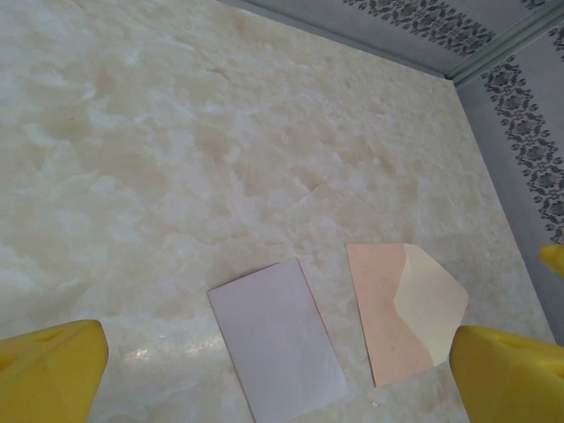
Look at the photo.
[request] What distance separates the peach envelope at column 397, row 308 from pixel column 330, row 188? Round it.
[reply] 7 inches
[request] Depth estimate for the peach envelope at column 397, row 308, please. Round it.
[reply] 17 inches
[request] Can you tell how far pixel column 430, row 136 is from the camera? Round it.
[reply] 25 inches
